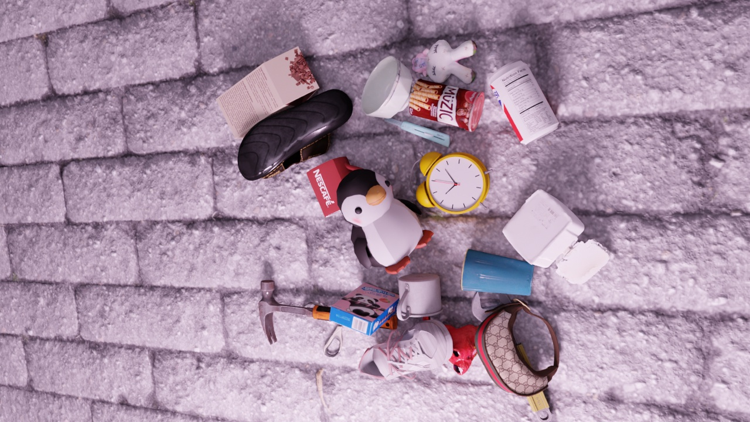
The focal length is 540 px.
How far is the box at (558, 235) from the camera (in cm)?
93.0
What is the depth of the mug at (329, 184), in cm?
106.5
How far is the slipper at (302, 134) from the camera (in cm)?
109.4
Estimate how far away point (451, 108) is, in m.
0.93
